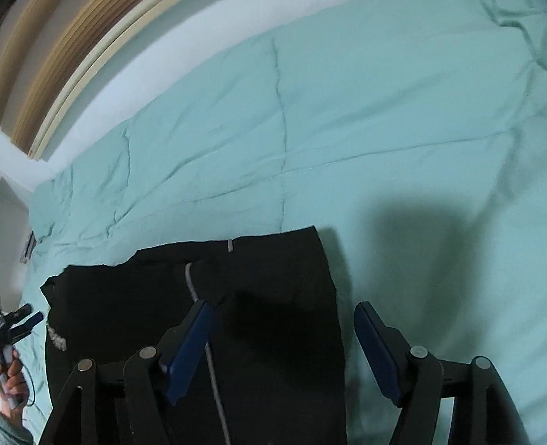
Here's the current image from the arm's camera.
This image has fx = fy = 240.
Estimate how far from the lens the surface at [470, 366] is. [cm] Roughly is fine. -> 5 cm
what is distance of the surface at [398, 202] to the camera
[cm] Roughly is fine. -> 18 cm
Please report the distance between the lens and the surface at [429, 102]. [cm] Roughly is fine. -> 19 cm
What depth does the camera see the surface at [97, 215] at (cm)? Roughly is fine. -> 41 cm
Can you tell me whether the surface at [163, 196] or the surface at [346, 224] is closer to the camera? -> The surface at [346, 224]
